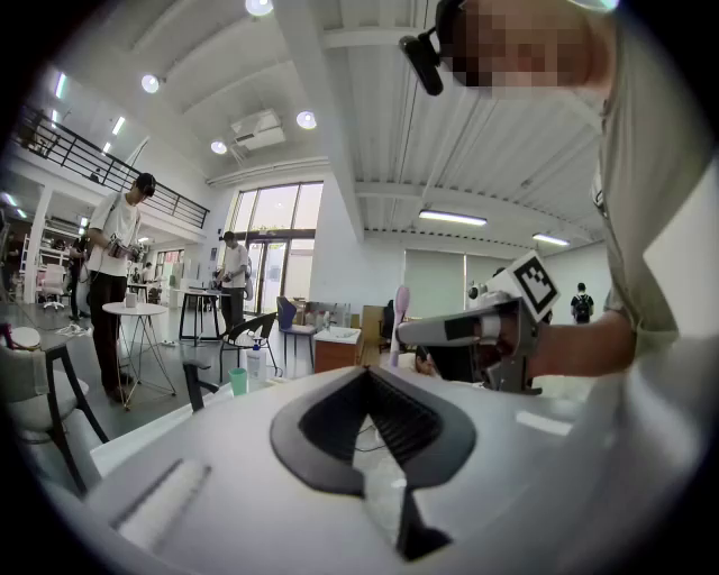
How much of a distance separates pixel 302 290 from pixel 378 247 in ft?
7.736

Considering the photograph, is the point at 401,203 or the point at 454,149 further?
the point at 401,203

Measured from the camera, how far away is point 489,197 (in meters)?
2.234

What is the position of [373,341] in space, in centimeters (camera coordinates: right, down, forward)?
(28.5, 141.9, 399.9)

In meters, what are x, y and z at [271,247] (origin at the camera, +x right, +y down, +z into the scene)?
(-2.783, -1.121, 4.785)

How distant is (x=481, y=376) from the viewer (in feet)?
0.515

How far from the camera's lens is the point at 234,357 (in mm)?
1723

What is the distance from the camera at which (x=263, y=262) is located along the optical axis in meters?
4.736

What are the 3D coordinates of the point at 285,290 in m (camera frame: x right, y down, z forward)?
(-2.168, 0.181, 4.591)

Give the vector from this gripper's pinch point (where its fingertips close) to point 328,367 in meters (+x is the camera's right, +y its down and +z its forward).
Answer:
(-0.333, 0.768, 1.430)

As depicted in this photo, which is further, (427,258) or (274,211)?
(274,211)

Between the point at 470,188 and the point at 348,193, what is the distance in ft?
6.123

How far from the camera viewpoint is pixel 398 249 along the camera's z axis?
14.188ft

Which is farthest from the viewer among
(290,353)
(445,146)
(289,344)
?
(289,344)

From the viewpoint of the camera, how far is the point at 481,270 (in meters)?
4.261

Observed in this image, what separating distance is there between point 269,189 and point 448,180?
5743mm

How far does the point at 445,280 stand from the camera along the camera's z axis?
168.16 inches

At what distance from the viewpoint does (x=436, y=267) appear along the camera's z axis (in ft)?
14.152

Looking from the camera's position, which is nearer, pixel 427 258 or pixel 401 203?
pixel 401 203

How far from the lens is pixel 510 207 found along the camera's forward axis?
2200 millimetres

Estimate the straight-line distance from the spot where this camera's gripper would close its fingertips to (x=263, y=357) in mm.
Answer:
721

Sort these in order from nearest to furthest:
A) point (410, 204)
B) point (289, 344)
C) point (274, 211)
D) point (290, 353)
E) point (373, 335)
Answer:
1. point (290, 353)
2. point (289, 344)
3. point (410, 204)
4. point (373, 335)
5. point (274, 211)

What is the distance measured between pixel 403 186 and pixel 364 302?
2.770 metres

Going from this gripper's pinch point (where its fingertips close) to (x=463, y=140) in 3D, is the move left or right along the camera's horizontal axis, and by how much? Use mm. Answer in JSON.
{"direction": "right", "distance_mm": 1091}

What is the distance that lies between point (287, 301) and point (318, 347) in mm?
892

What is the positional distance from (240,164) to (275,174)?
51.44 inches

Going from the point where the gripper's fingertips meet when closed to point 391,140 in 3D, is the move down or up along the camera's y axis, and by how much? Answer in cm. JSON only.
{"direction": "up", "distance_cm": 167.7}
